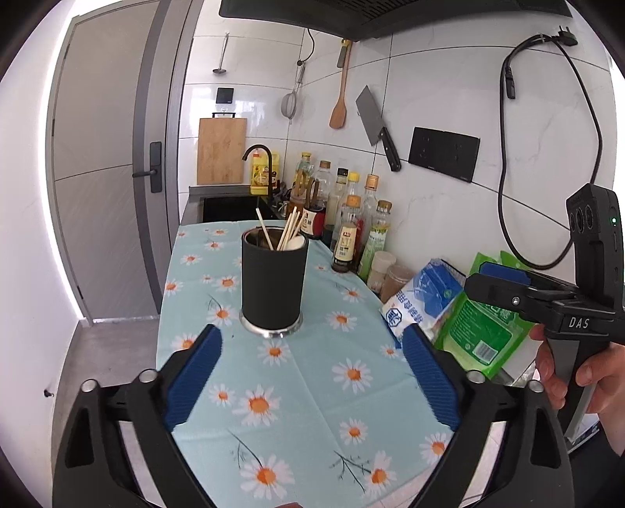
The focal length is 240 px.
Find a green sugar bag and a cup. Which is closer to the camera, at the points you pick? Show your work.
Green sugar bag: at (480, 334), depth ≈ 32.0 cm
Cup: at (272, 276), depth ≈ 35.2 cm
Comparison: 32.0 < 35.2
Answer: green sugar bag
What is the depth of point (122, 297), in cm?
124.9
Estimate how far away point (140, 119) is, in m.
0.85
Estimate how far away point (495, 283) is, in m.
0.12
